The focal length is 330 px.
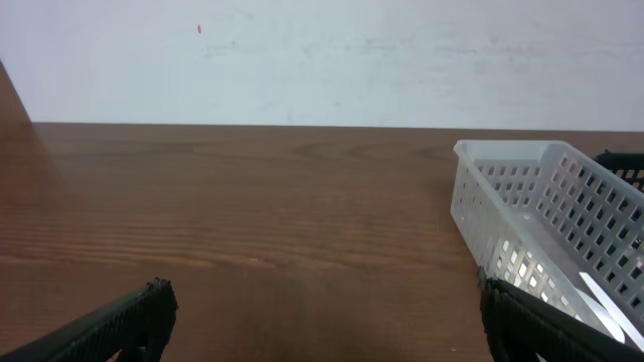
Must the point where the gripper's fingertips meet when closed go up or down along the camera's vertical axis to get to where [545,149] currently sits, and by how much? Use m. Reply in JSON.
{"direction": "up", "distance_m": 0.069}

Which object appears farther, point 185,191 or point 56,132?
point 56,132

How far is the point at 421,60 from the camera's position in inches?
21.49

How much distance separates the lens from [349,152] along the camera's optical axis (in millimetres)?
532

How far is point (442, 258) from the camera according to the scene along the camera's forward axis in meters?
0.34

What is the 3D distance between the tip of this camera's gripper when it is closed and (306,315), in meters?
0.20

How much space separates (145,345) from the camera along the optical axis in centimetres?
8.3

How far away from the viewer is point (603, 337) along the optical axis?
6.2 centimetres

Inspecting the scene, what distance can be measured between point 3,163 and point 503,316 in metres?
0.67

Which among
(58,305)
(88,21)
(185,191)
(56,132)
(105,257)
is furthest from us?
(56,132)

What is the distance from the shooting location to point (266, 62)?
554 millimetres

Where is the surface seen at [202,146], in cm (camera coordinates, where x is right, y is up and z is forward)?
(-20.3, 5.9, 54.4)

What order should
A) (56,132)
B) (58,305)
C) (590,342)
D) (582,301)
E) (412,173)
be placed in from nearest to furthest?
(590,342)
(582,301)
(58,305)
(412,173)
(56,132)

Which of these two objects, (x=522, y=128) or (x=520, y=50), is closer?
(x=520, y=50)

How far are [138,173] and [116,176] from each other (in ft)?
0.09

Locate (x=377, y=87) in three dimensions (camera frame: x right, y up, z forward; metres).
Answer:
(0.093, 0.164, 0.572)

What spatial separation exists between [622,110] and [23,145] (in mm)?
1048

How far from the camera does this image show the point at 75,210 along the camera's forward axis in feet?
1.29

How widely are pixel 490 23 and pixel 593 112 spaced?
0.27 m

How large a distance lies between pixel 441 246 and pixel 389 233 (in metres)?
0.06

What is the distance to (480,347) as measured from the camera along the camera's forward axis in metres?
0.26

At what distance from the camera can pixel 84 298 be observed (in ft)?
0.94

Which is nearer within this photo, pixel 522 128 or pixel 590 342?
pixel 590 342

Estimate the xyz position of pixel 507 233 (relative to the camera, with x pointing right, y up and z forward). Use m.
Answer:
(0.145, -0.041, 0.258)

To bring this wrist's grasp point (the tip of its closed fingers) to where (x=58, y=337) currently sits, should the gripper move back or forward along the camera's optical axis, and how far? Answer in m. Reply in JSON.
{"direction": "back", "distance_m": 0.035}

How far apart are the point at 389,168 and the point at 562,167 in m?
0.21

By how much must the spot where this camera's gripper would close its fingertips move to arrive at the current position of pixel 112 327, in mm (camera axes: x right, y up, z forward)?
(-44, 3, -26)
